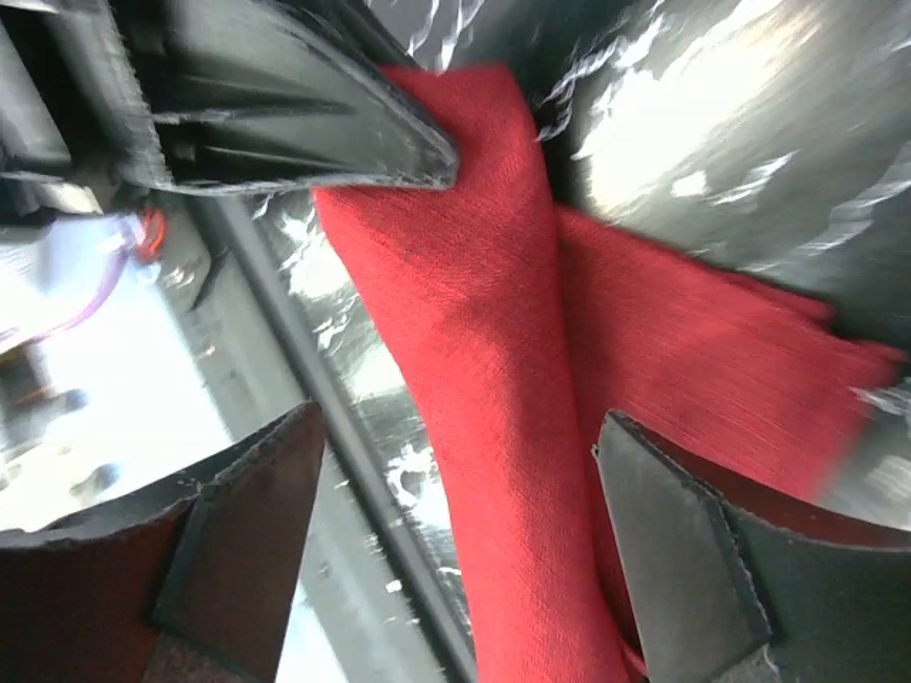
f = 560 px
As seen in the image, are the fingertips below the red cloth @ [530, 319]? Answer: yes
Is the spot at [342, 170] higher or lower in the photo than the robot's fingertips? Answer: higher
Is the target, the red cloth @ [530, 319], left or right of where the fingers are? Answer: right
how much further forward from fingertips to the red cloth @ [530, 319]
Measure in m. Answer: ~0.034 m
